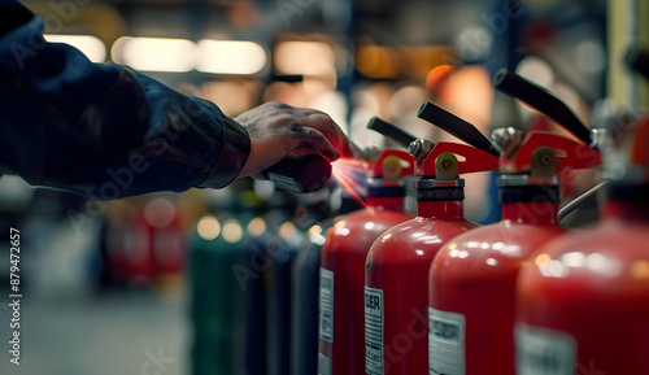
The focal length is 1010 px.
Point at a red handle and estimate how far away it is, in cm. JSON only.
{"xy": [560, 148], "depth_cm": 118.0}
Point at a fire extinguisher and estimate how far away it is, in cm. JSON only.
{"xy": [416, 257], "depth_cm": 125.3}
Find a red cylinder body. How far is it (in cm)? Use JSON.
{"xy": [483, 290], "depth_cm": 109.3}
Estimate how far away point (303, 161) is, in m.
1.463
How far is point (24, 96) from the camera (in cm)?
134.7
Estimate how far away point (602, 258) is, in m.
0.928
